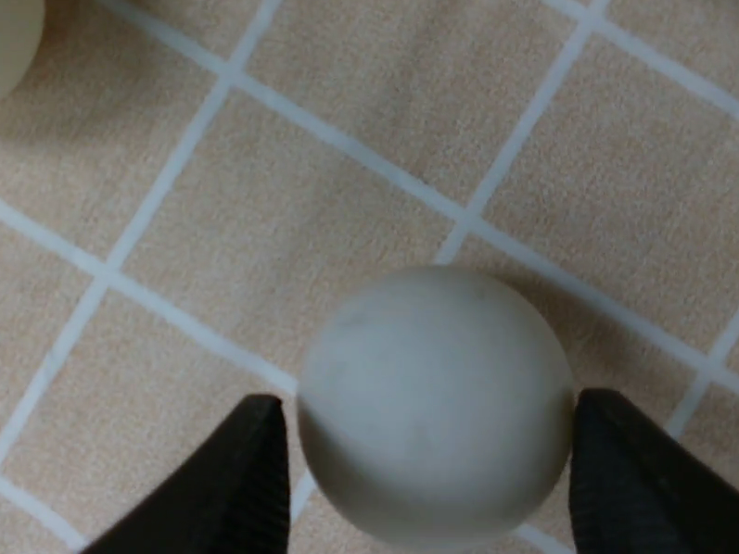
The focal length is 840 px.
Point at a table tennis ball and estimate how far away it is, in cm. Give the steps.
Position in the image: (437, 385)
Edges: (299, 409), (571, 409)
Span in the image = 571 - 299 = 272 px
Real span ≈ 3.7 cm
Distance = focal length * real span / span in the image = 840 * 3.7 / 272 = 11.4 cm
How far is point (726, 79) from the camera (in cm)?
14.3
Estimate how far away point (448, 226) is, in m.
0.142
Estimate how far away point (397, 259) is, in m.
0.142
